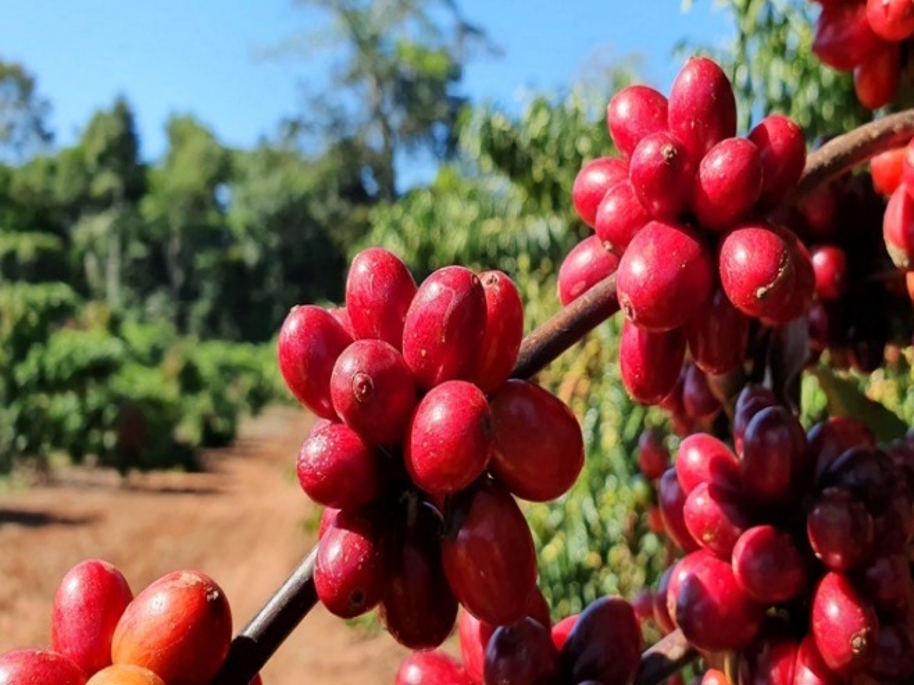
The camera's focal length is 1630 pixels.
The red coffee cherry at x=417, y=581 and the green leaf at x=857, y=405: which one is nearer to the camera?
Going with the red coffee cherry.
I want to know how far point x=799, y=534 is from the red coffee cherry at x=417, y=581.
Looks like 61 millimetres.
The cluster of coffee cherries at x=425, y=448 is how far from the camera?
I'd estimate 163 millimetres.
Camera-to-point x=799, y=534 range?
I'd say 212 millimetres.
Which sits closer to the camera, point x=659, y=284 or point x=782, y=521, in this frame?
Closer: point x=659, y=284
